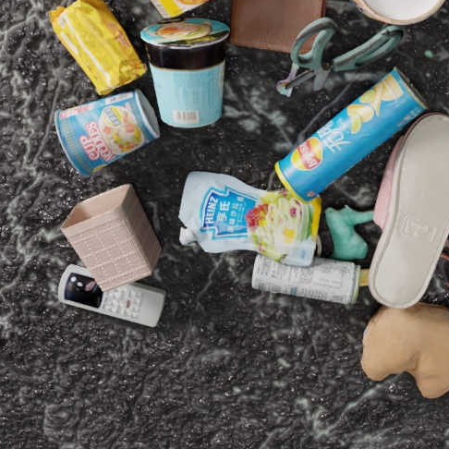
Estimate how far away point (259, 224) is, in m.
1.14
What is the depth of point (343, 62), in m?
1.07
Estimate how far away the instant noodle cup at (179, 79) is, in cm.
109.2
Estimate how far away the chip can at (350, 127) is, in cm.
112.7
